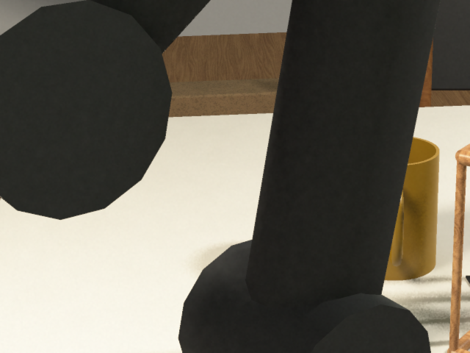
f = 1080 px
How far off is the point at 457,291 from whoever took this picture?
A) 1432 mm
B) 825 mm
B

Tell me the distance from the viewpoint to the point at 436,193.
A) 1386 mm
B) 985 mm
B

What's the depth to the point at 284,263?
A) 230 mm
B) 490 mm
B

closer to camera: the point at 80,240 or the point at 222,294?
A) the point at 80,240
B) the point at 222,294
B

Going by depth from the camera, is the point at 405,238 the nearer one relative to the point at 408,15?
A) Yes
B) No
B

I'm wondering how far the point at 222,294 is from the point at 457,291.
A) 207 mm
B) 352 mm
B

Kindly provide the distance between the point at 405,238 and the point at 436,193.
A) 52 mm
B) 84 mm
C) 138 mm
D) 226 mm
A

